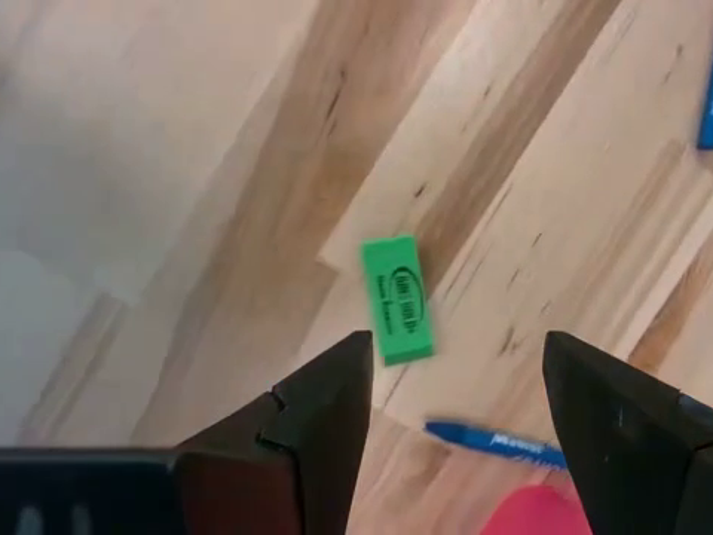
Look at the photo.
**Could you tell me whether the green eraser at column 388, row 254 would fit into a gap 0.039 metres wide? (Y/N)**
Y

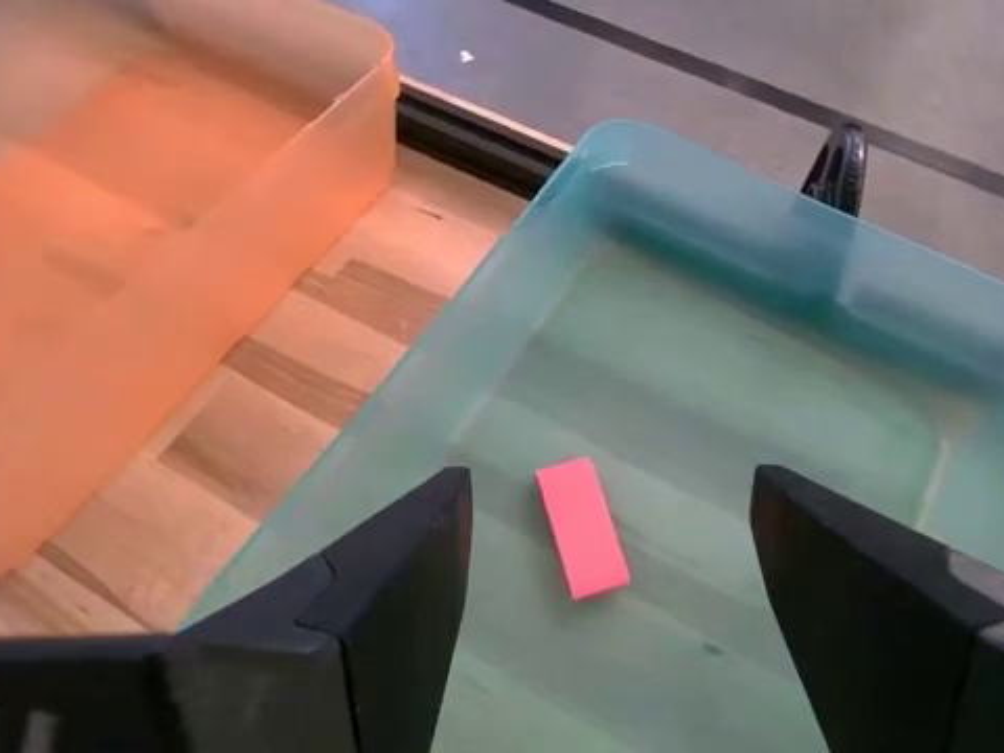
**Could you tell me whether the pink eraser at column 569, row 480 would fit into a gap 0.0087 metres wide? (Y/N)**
N

